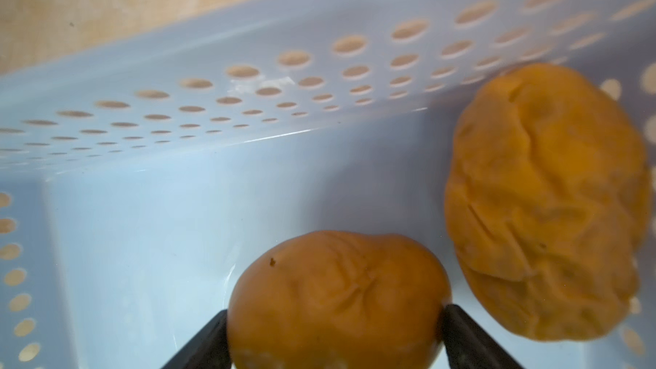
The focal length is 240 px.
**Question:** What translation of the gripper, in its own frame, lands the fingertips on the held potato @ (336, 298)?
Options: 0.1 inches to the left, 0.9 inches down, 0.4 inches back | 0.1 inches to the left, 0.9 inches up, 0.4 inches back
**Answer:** 0.1 inches to the left, 0.9 inches up, 0.4 inches back

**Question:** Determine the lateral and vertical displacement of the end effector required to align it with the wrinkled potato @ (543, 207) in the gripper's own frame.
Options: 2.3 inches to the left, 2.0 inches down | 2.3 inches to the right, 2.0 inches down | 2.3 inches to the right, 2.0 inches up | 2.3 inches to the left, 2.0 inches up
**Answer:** 2.3 inches to the right, 2.0 inches up

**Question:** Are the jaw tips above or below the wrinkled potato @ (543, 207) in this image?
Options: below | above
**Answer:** below

